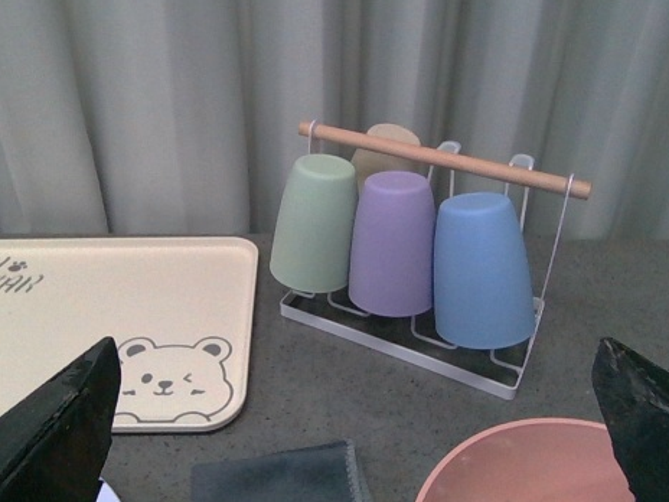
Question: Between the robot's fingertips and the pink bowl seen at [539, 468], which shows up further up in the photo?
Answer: the robot's fingertips

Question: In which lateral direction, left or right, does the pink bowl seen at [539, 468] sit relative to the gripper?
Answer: right

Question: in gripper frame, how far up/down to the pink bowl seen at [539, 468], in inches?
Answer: 8.9in down

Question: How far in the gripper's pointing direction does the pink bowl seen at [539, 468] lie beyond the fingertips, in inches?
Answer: 5.7in

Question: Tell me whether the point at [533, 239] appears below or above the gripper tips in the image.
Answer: above

